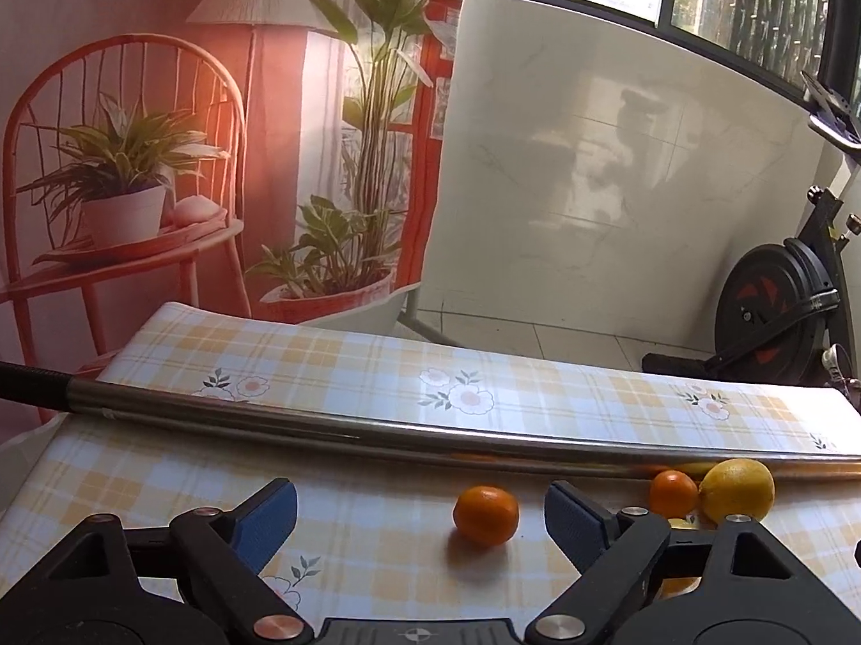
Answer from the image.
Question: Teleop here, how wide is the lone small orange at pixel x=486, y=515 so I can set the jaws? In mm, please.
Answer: 40 millimeters.

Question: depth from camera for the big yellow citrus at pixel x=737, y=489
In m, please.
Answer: 0.282 meters.

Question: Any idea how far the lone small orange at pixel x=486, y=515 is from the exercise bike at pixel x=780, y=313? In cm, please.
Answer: 120.0 centimeters.

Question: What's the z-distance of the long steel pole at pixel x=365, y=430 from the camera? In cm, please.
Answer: 31.8 centimeters.

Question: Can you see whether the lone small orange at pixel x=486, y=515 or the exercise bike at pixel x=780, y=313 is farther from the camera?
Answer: The exercise bike.

